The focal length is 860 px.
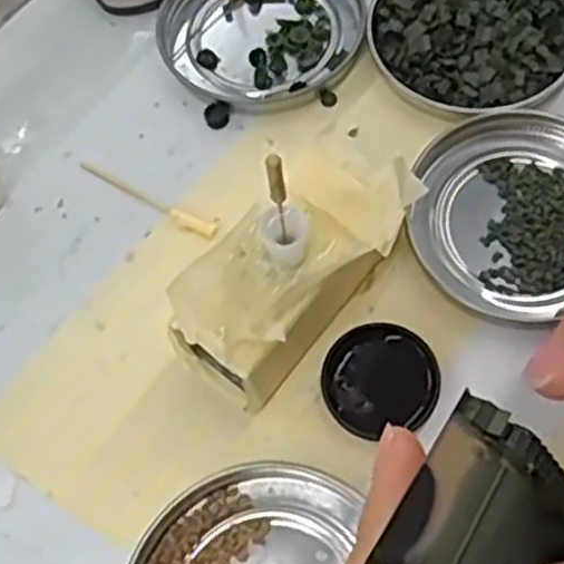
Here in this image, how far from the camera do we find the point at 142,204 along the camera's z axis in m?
0.31

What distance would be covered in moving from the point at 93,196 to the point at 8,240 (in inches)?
1.29

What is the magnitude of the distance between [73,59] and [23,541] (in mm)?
180

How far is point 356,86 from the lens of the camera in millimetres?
323

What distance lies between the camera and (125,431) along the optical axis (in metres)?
0.28

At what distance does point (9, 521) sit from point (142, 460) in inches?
1.65

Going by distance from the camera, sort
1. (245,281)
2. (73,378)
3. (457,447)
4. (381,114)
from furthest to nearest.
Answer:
1. (381,114)
2. (73,378)
3. (245,281)
4. (457,447)

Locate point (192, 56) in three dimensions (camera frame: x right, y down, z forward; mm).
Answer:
(-35, -88, 334)

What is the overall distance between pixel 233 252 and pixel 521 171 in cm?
10.9

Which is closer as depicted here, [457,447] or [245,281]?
[457,447]

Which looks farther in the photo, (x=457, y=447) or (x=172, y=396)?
(x=172, y=396)

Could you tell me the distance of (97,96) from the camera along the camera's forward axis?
0.33 metres

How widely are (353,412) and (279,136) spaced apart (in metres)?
0.11

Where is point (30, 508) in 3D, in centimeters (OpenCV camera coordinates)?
(-7.5, 6.7, 27.2)

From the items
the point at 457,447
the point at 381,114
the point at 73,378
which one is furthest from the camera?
the point at 381,114

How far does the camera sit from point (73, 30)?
13.70 inches

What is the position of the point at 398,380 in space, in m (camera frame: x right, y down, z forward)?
(0.037, 0.031, 0.271)

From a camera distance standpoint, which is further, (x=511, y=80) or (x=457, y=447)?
(x=511, y=80)

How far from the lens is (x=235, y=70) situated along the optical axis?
330mm

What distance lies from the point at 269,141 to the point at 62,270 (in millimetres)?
86

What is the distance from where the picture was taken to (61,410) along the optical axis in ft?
0.93

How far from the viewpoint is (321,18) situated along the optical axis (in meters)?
0.34

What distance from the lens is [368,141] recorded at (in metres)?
0.31
